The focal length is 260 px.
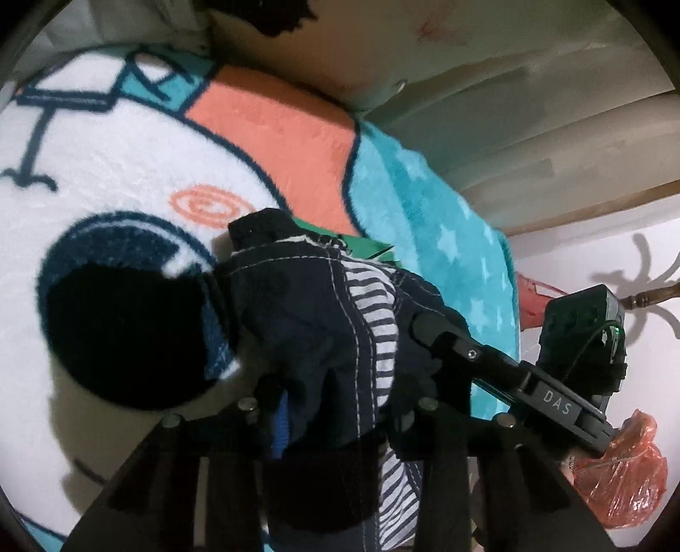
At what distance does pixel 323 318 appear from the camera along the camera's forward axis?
102 millimetres

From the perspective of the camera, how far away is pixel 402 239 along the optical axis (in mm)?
231

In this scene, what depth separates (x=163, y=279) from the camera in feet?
0.338

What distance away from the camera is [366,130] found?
0.731 ft

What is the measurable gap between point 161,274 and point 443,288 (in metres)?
0.261

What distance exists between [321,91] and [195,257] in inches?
7.25

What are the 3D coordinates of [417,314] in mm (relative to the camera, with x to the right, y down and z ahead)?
(47, 18, 149)

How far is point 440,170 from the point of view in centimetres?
34.8

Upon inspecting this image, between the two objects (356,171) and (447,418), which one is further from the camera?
(356,171)

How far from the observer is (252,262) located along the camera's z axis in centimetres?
10.4

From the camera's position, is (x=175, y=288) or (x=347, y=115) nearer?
(x=175, y=288)

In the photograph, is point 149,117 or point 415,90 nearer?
point 149,117

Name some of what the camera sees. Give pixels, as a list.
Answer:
- orange plastic bag [625, 475]
- fleece blanket [127, 144]

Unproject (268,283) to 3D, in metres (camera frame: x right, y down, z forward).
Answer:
(-0.028, 0.000, 0.103)

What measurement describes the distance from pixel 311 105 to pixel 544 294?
89.7cm

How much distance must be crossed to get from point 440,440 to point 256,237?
0.109 m

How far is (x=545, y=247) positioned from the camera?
2.678 ft

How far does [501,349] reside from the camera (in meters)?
0.406
